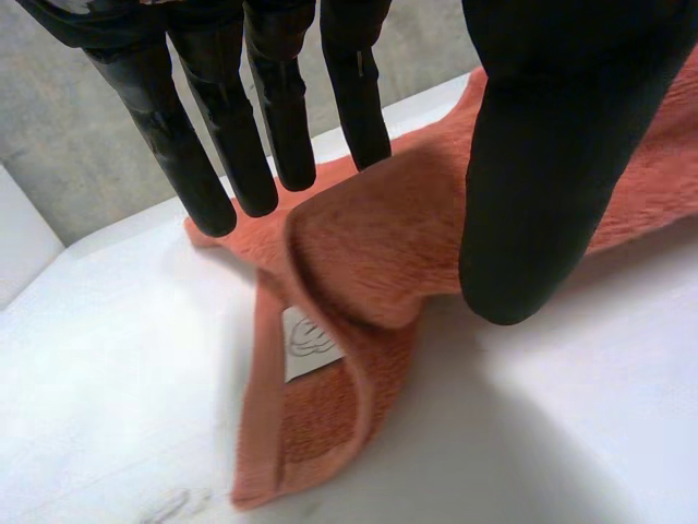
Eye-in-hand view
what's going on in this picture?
a black robotic hand is reaching over a crumpled orange towel lying on a white surface.
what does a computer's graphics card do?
it processes and renders the images that get shown on the screen.
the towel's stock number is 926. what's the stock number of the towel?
the towel's stock number is 926.
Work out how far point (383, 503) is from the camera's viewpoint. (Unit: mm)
~120 millimeters.
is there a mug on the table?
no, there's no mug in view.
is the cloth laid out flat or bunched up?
bunched up and partly folded over
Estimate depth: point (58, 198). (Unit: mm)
~617 millimeters.
